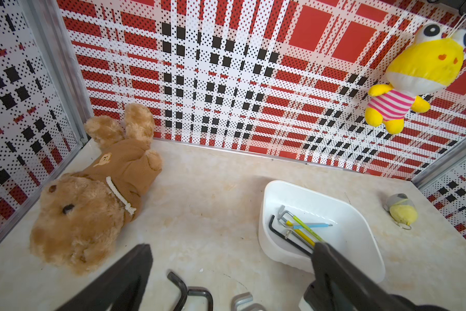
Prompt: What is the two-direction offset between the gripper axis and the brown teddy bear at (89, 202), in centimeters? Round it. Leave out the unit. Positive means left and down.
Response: 21, 9

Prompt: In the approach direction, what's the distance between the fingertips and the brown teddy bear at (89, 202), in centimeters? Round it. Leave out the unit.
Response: 14

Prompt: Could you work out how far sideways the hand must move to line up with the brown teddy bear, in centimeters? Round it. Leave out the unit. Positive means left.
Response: 21

